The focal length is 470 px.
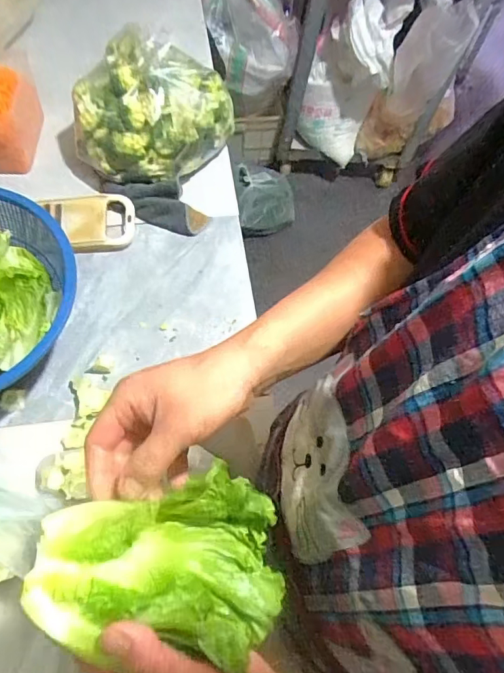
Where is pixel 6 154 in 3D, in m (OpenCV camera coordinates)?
(-0.437, -0.323, 0.824)

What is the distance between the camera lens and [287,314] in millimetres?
390

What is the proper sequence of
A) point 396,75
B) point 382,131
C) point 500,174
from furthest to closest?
point 382,131 → point 396,75 → point 500,174

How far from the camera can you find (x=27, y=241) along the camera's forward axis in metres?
0.702

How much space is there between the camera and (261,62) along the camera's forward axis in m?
1.649

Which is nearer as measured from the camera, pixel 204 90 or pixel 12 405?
pixel 12 405

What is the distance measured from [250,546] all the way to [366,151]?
1945 mm

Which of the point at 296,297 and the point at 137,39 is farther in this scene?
the point at 137,39

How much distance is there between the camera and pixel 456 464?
0.825 feet

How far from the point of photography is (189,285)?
79.0 cm

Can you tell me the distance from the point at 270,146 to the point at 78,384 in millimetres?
1627

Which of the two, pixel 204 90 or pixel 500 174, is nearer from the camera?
pixel 500 174

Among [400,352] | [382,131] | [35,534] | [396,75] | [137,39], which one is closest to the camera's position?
[400,352]

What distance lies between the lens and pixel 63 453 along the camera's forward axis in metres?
0.633

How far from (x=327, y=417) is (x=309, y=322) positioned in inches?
3.15

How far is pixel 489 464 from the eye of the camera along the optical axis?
233 mm

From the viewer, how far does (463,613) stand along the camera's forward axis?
22.8 centimetres

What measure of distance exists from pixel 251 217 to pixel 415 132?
69.5cm

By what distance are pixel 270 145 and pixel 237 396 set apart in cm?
186.1

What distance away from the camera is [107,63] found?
78.1 cm

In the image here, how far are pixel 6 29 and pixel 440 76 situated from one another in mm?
1267

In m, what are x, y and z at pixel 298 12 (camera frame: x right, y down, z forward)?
(0.148, -1.058, 1.569)

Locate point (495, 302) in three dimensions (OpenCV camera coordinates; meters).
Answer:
(0.120, -0.017, 0.241)
